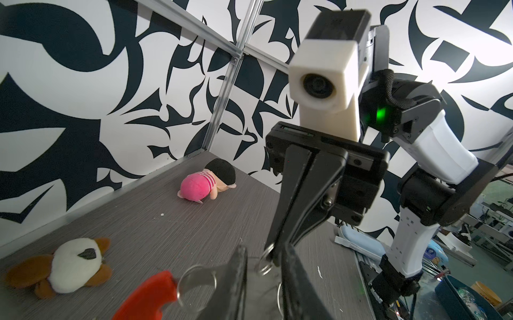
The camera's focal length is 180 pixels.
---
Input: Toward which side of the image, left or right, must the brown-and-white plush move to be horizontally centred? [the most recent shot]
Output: Right
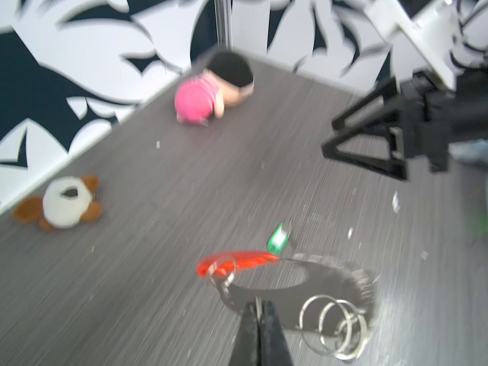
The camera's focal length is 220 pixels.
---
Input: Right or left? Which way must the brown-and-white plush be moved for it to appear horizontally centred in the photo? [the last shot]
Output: Right
